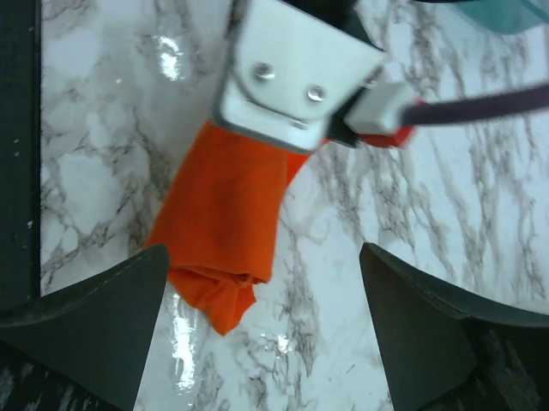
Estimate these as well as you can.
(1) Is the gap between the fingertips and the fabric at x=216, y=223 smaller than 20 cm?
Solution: Yes
